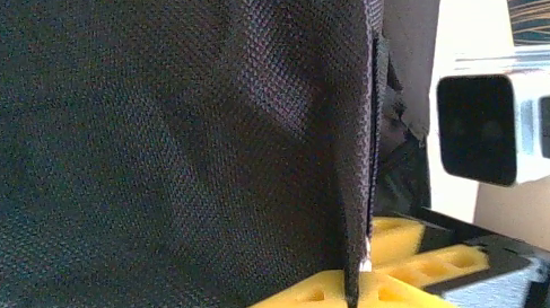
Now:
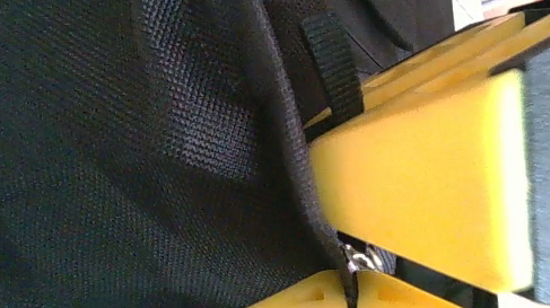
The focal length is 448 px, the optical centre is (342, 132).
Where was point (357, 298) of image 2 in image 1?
on the gripper
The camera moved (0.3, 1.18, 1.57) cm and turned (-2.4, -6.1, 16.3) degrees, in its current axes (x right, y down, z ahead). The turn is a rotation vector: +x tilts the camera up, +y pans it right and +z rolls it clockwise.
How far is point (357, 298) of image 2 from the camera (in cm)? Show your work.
In image 1: it moves with the camera, so can't triangulate
Depth ≈ 7.7 cm
